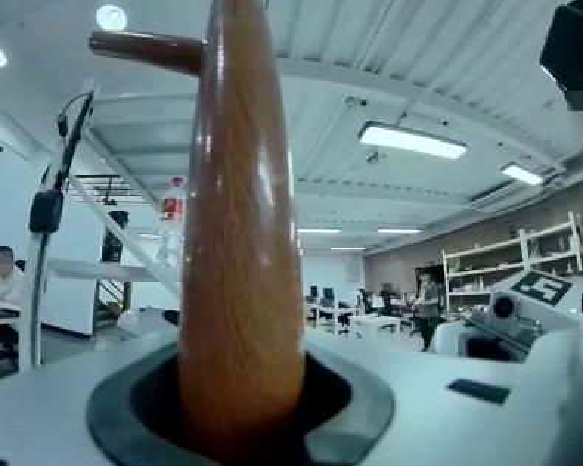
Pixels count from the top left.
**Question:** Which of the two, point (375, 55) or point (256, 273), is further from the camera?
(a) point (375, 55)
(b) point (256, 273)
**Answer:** (a)

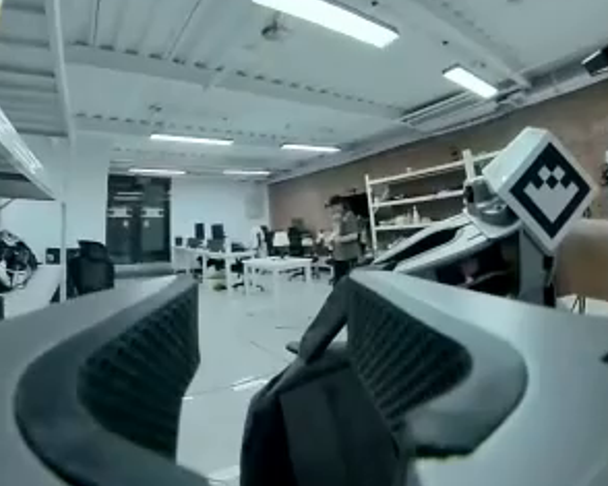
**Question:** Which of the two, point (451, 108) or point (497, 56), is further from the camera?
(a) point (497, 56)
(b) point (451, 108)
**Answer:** (b)

